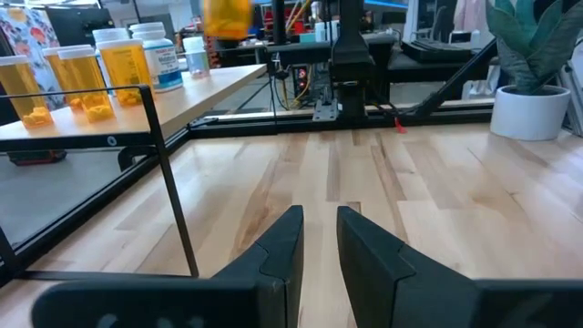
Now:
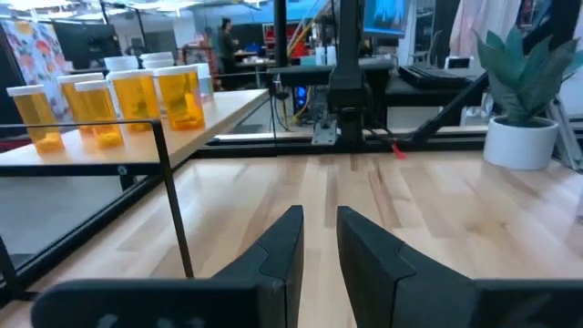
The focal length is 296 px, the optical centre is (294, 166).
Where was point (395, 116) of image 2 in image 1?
[397, 92]
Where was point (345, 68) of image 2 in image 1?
[348, 40]
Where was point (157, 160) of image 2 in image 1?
[147, 130]
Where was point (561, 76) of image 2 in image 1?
[575, 39]
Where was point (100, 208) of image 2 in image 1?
[98, 188]
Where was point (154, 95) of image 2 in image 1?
[146, 68]
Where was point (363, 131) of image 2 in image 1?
[365, 107]
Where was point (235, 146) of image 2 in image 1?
[234, 125]
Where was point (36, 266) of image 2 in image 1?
[35, 246]
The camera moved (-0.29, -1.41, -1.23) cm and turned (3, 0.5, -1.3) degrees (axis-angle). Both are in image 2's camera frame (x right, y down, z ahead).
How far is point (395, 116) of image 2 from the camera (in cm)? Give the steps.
Match in image 1: (397, 92)
Lens distortion: small
Corrected for the turn = (397, 92) rotated by (-3, -0.5, 1.3) degrees = (394, 111)
Shift in y = 111 − 116 = -5 px, too small to triangulate
Depth by eye ≈ 100.9 cm
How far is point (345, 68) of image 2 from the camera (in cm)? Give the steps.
Match in image 1: (348, 40)
Lens distortion: small
Corrected for the turn = (348, 40) rotated by (-3, -0.5, 1.3) degrees = (347, 59)
Shift in y = 59 − 68 = -9 px, too small to triangulate
Depth by eye ≈ 58.8 cm
